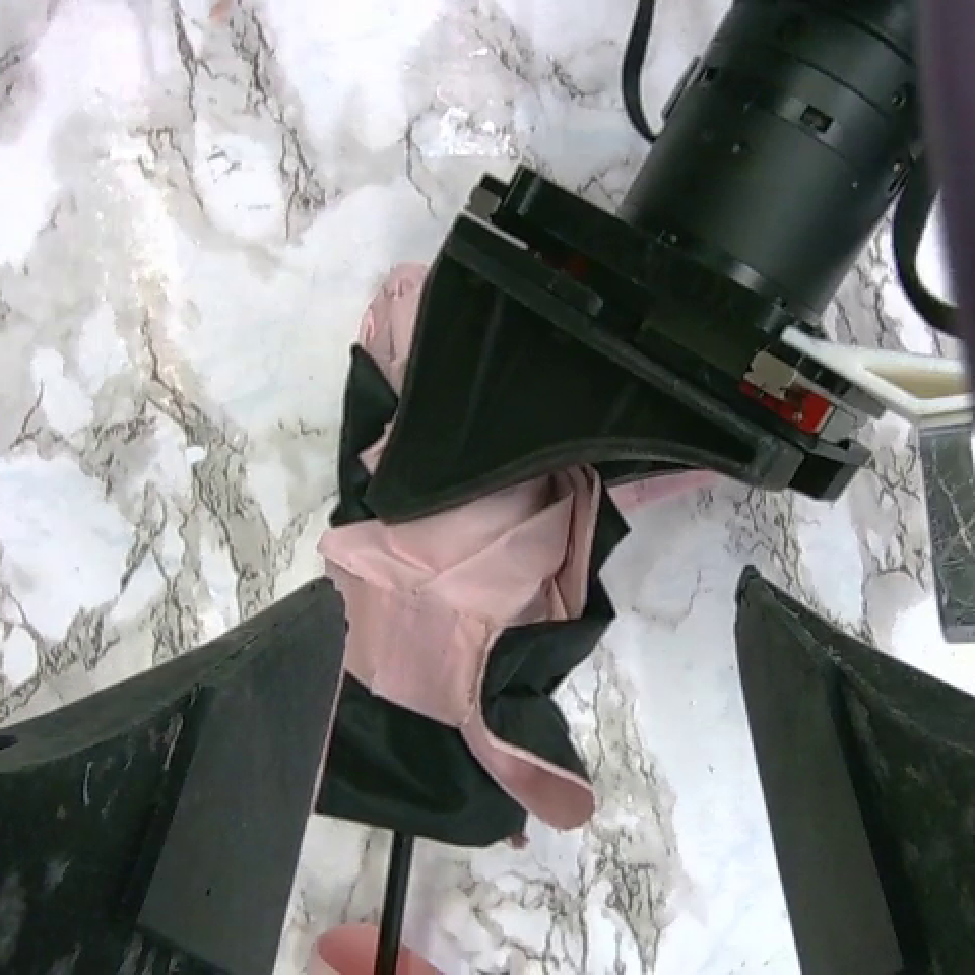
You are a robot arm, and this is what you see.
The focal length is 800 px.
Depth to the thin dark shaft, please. 0.243 metres
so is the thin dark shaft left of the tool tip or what yes
